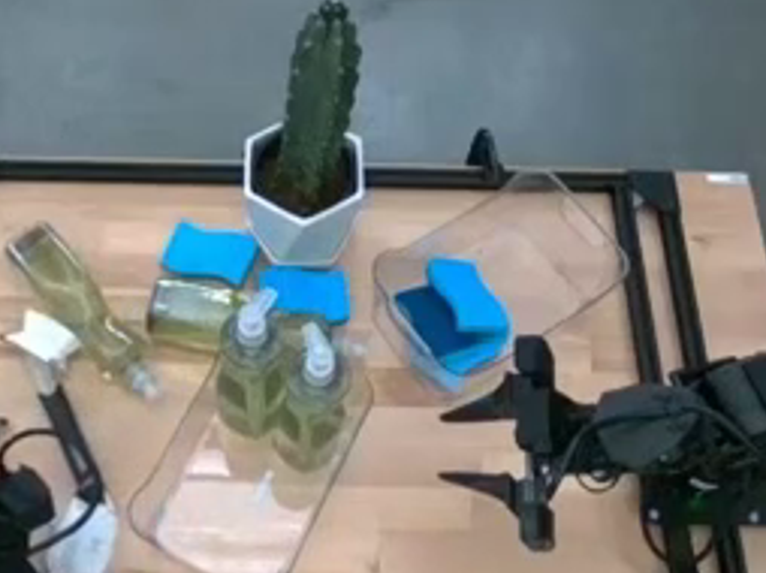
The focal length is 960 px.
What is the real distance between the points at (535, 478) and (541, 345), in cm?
11.7
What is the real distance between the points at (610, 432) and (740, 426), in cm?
11.5
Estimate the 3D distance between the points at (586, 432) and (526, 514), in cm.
8.5
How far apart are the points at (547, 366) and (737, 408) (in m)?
0.156
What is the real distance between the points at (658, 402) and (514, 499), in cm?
16.1
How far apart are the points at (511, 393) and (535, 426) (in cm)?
8.5
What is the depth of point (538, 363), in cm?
84.6
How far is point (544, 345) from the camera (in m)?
0.855
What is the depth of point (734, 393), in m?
0.760
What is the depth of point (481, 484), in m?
0.844
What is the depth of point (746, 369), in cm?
76.4
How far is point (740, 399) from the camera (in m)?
0.757
